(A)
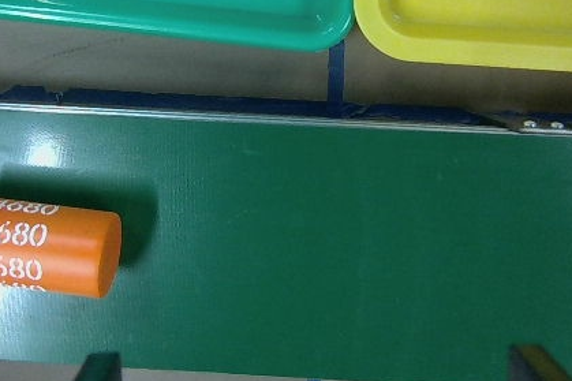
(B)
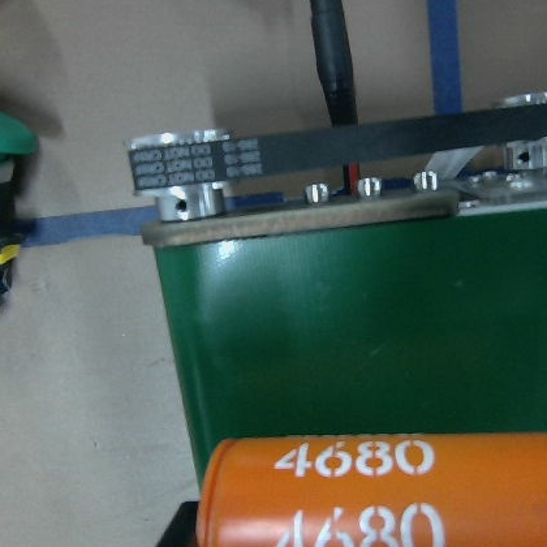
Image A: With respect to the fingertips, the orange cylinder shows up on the left side of the frame.
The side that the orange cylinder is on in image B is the right.
